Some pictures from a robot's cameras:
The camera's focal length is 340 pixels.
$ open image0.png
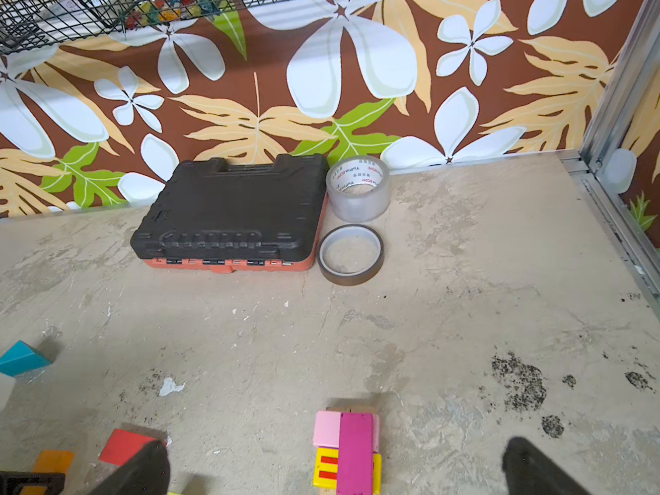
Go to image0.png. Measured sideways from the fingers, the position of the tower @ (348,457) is 0.6 inches right.
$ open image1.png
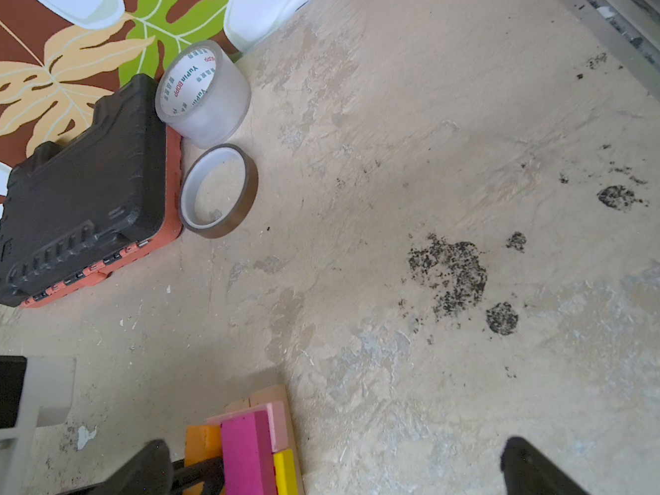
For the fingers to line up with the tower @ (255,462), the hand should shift 1.8 inches left.
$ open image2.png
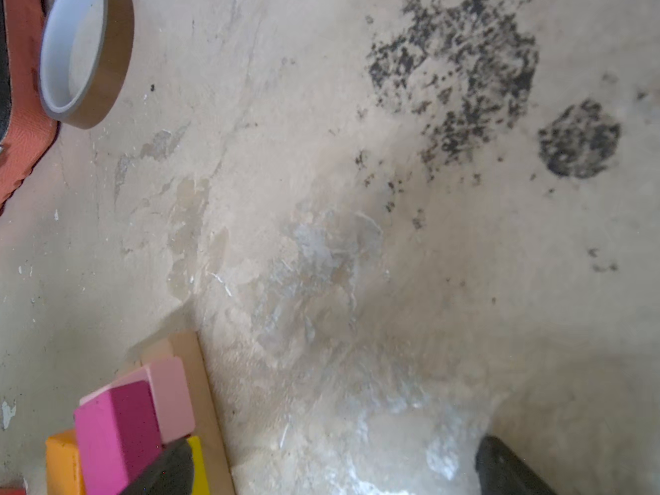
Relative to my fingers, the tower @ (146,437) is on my left.
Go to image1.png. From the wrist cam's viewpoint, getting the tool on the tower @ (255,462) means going down.
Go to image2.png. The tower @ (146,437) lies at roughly 4.9 inches from the camera.
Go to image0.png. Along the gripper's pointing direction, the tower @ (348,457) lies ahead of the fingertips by 4.9 inches.
